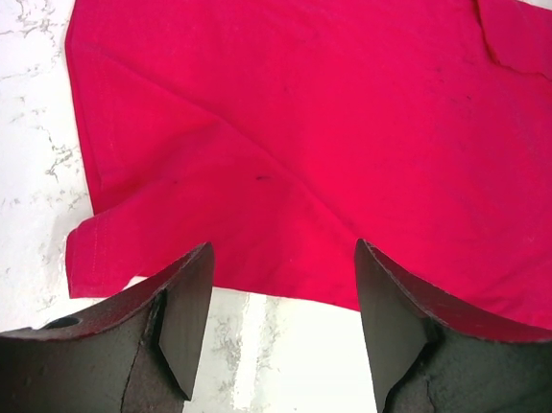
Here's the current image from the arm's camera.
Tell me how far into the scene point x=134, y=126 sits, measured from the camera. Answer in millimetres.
306mm.
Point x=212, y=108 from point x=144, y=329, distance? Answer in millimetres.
278mm.
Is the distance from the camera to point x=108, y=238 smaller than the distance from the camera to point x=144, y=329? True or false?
False.
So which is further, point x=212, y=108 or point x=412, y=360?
Point x=212, y=108.
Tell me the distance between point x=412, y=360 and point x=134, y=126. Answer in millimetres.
285mm.
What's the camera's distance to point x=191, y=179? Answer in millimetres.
312mm.
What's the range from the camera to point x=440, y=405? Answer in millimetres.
68mm.
